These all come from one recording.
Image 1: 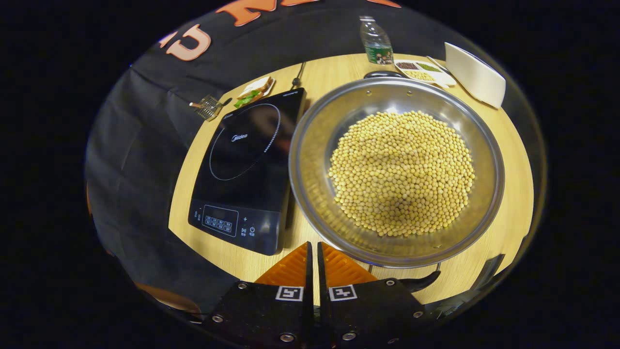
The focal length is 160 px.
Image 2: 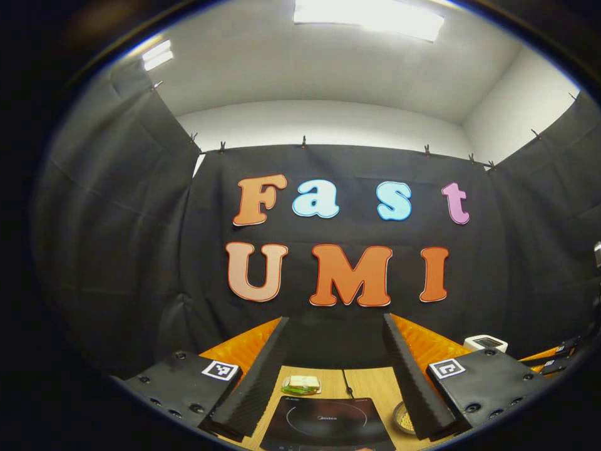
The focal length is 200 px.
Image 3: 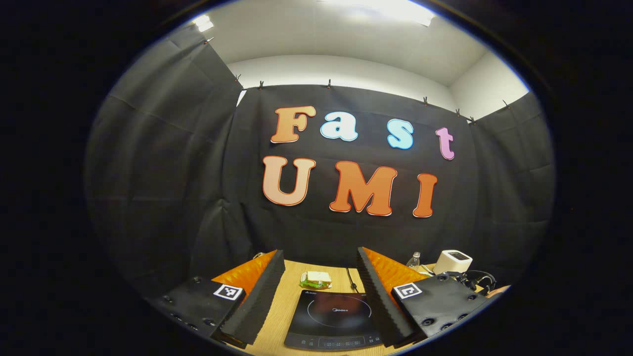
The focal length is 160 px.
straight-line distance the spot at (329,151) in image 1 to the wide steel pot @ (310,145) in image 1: 3.7 cm.
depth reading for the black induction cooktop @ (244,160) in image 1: 25.2 cm.
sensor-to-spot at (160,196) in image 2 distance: 81.8 cm.
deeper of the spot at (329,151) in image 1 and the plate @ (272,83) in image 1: The plate @ (272,83) in image 1.
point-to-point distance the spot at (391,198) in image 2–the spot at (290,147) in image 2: 67.0 cm.
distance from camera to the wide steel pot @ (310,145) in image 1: 20.8 cm.
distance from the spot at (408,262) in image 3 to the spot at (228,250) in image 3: 99.8 cm.
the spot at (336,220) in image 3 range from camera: 81.6 cm.
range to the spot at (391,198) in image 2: 88.8 cm.
